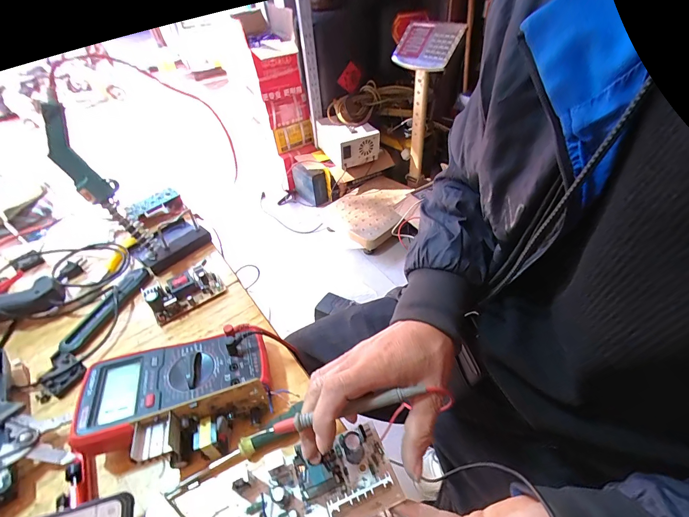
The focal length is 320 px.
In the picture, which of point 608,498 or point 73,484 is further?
point 73,484

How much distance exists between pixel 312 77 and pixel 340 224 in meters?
0.676

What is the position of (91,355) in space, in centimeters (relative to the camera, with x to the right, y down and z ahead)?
(-32.1, 12.4, 41.0)

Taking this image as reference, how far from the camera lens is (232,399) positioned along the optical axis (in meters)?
0.317

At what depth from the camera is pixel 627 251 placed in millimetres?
199

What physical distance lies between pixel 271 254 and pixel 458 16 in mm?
1283

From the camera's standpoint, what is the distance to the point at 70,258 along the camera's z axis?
0.539m

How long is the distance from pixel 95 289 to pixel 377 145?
121.9 centimetres

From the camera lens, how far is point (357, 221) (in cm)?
131.0

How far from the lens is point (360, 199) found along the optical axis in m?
1.438

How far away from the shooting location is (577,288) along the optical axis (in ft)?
0.792

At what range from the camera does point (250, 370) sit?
1.144ft

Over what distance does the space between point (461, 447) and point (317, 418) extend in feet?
0.827

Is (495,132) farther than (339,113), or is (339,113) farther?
(339,113)

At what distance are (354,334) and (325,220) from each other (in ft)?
2.979

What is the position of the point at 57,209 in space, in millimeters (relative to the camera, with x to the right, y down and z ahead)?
(-930, -160, 1044)

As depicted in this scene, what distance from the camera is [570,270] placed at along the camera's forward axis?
309 mm

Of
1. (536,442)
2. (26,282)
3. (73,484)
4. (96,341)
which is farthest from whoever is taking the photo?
(26,282)

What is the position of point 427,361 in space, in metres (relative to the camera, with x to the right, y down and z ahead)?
(0.071, 0.088, 0.275)

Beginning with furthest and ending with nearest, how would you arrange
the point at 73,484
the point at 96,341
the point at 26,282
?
the point at 26,282 > the point at 96,341 > the point at 73,484

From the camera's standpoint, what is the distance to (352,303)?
104.7 centimetres

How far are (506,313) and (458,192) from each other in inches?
5.74

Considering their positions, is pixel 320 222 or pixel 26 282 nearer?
pixel 26 282
